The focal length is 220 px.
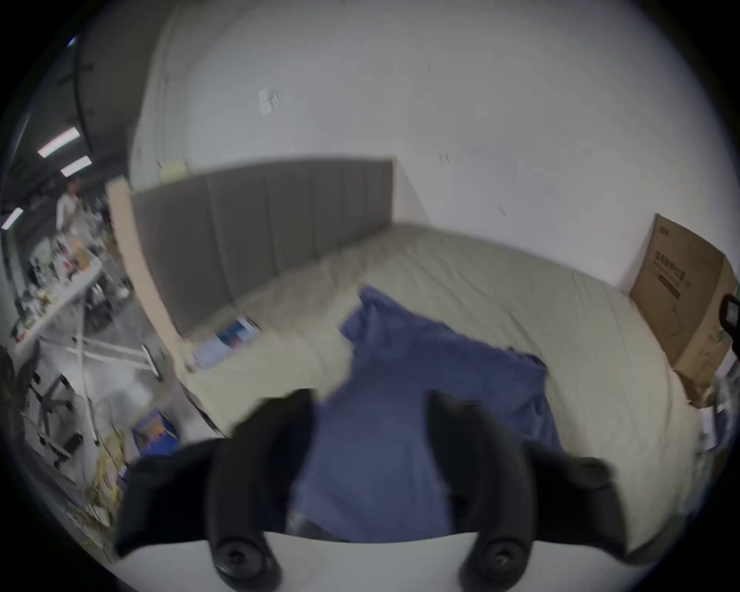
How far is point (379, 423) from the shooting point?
0.887ft

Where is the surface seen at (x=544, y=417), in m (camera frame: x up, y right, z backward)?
(-0.194, 0.279, -0.243)

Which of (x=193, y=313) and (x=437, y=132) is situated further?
(x=437, y=132)

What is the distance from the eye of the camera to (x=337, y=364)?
0.362 metres

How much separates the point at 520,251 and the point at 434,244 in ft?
1.455

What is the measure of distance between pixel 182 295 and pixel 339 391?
0.389 m

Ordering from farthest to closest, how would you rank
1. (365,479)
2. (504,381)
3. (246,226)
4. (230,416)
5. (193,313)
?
(246,226) → (193,313) → (504,381) → (230,416) → (365,479)

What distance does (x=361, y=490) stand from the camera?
0.194 metres

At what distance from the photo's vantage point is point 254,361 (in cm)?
35.7

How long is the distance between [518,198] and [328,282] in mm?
975

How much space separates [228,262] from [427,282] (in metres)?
0.523

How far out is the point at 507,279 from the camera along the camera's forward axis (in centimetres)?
62.3

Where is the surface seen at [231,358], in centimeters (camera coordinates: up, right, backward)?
(-11.7, -26.6, -35.6)

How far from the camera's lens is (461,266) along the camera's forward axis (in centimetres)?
68.9

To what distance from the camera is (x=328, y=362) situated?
36.5 centimetres

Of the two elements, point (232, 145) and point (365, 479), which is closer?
point (365, 479)

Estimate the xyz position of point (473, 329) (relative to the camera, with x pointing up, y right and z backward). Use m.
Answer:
(-0.070, 0.220, -0.433)

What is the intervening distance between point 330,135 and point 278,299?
120.6 centimetres

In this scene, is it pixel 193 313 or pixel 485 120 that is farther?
pixel 485 120

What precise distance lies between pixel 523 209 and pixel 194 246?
1268mm

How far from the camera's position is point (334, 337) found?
41.8 centimetres

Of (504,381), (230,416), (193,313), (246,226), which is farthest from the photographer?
(246,226)

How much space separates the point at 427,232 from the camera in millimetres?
1008
